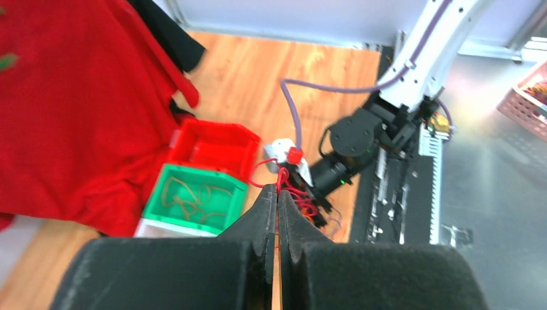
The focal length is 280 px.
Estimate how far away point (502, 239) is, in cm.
53.0
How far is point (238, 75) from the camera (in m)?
0.800
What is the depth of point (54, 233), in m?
0.645
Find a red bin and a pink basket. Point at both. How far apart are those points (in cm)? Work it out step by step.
Red bin: at (217, 146), depth ~ 69.7 cm
Pink basket: at (519, 106), depth ~ 59.7 cm
Difference across the image ~ 68.0 cm
Depth difference = 69.7 - 59.7 = 10.0 cm
Total distance = sqrt(difference across the image**2 + depth difference**2) = sqrt(68.0**2 + 10.0**2) = 68.7 cm
